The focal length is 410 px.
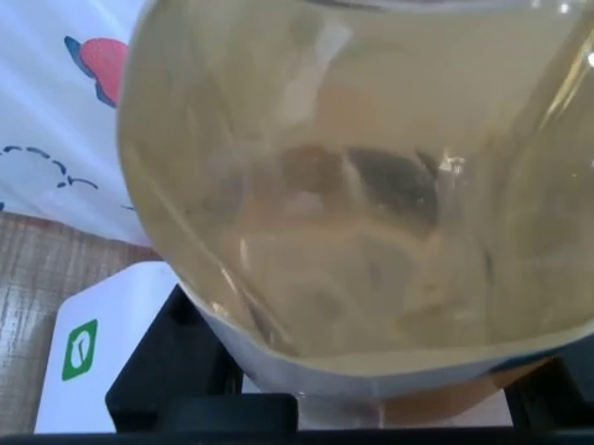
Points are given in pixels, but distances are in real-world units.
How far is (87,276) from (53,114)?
6.8 centimetres

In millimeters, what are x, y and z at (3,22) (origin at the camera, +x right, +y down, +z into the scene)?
(-89, -61, 129)

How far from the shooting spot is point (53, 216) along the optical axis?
167 mm

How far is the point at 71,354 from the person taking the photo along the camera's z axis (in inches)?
5.47

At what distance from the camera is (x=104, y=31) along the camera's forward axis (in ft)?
0.438

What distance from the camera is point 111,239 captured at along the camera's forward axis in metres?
0.191

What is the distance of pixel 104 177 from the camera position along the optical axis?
0.156 meters

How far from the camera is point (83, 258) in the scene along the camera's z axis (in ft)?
0.582

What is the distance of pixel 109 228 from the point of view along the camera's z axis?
0.175 meters

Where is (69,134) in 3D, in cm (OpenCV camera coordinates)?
(-7.8, -3.0, 14.5)

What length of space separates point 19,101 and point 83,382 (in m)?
0.093

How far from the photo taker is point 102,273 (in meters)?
0.180

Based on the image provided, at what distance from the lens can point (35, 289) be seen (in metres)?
0.158

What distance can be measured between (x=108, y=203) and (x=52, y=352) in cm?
5.7

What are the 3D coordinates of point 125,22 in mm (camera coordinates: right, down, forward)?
(-55, -65, 136)

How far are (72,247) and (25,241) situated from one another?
0.017m
